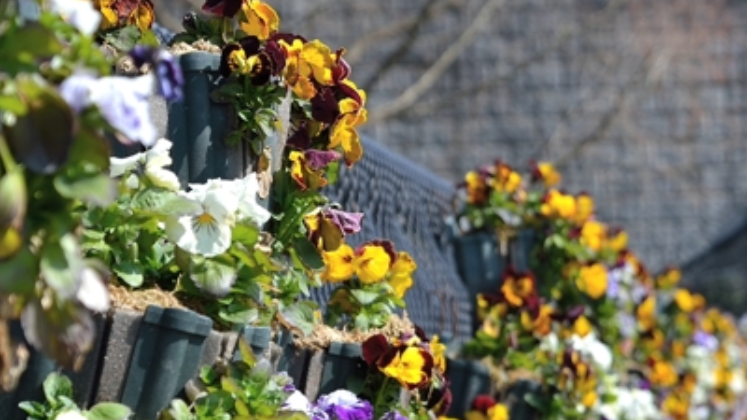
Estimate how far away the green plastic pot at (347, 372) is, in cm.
308.0
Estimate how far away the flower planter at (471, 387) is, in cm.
419.5
